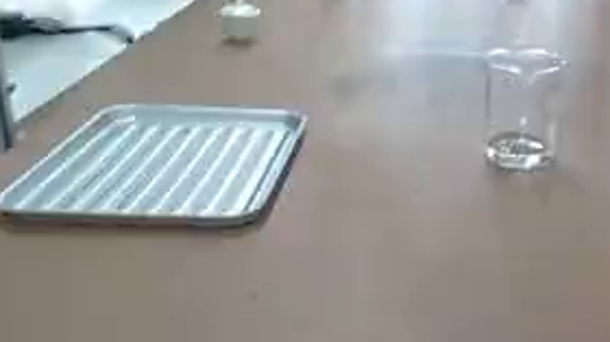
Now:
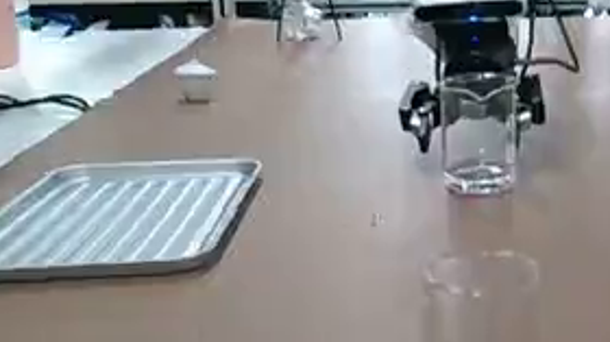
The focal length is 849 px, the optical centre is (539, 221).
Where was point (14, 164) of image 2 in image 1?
[63, 98]
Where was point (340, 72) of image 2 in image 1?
[382, 21]
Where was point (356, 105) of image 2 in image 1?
[396, 59]
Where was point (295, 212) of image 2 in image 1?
[338, 173]
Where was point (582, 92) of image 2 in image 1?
out of view
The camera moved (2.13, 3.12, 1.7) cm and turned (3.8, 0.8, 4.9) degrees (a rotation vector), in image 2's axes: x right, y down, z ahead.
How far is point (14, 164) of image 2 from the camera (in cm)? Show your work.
Same point in image 1: (63, 98)
Lens distortion: too large to triangulate
Depth by eye ≈ 86.6 cm
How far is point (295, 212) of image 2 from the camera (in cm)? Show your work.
Same point in image 1: (338, 173)
Lens distortion: small
Without the rotation = (338, 173) rotated by (-3.8, -0.8, -4.9) degrees = (325, 247)
Shift in y = 247 - 212 = 35 px
Pixels from centre = 247 - 221 = 26 px
Depth = (focal length × move down - pixels from centre × move ahead) / shift = (849 × 3.12 - 26 × 1.7) / 35 = (2648.88 - 44.2) / 35 = 2604.68 / 35 = 74.4 cm
